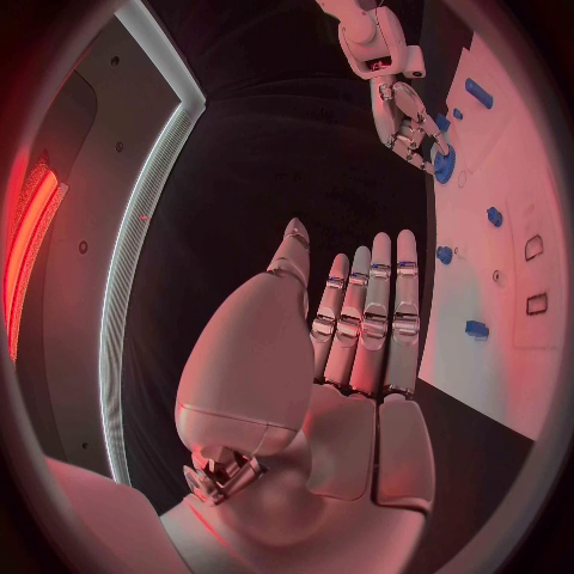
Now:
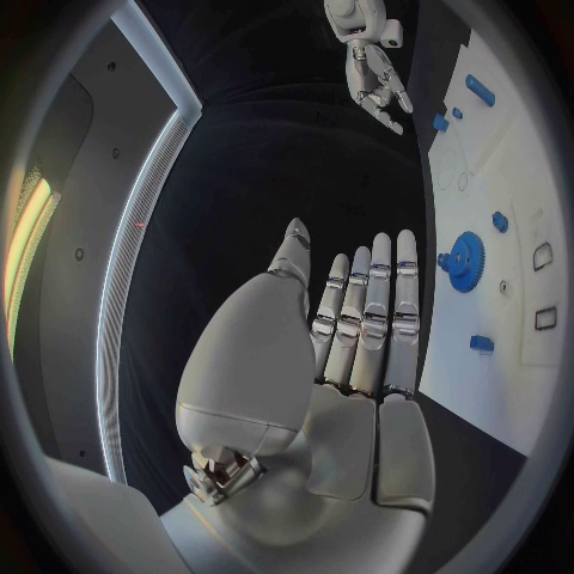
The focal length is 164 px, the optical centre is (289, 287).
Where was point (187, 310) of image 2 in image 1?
[190, 301]
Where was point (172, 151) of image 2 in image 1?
[175, 144]
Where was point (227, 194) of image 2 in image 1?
[231, 187]
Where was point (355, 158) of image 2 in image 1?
[357, 154]
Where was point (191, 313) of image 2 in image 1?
[195, 304]
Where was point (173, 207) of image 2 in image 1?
[177, 200]
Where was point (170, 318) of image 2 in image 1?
[173, 309]
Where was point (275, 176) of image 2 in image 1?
[278, 170]
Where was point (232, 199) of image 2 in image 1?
[236, 192]
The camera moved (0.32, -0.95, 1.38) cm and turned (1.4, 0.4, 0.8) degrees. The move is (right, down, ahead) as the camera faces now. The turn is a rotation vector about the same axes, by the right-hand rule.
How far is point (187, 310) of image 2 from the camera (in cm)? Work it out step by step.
In image 1: (190, 301)
Lens distortion: too large to triangulate
Estimated depth ≈ 64.3 cm
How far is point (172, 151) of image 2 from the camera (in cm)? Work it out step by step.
In image 1: (175, 144)
Lens distortion: too large to triangulate
Estimated depth ≈ 94.2 cm
